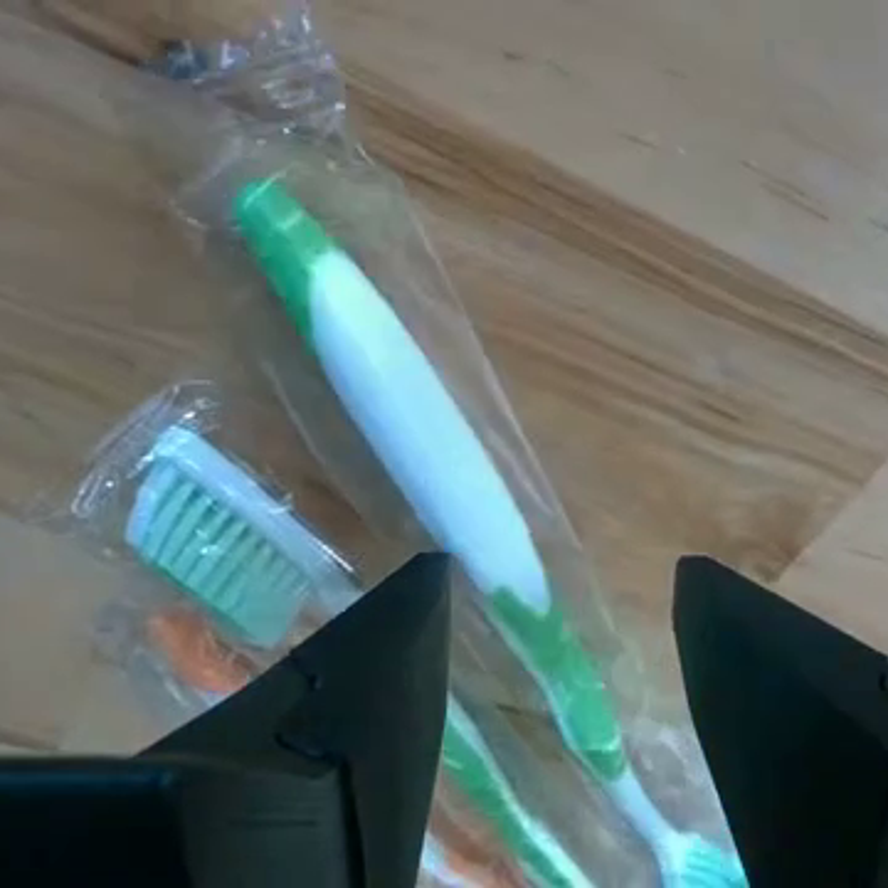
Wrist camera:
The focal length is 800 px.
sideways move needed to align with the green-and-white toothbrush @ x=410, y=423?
left by 1.9 cm
